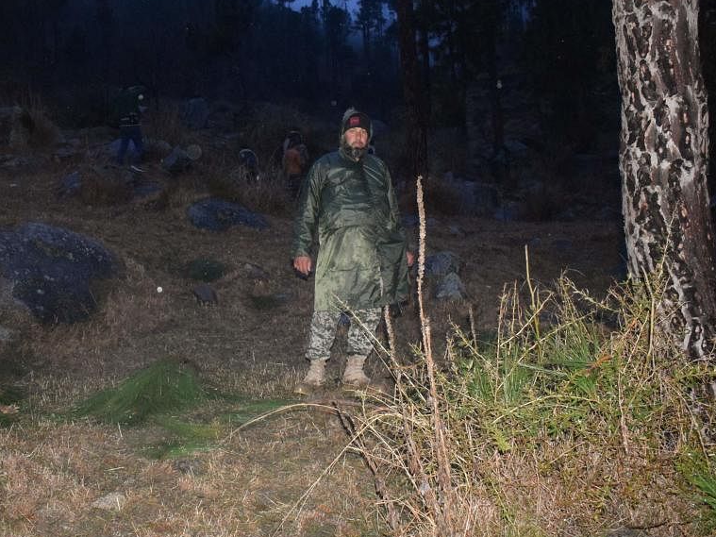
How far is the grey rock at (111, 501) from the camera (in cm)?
360.9
